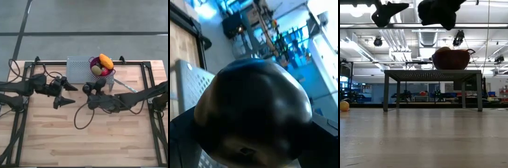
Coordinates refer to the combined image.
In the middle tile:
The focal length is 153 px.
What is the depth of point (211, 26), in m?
2.994
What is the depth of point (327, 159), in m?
0.064
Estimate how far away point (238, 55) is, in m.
3.522
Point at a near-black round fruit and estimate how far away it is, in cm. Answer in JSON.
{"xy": [253, 109], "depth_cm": 7.0}
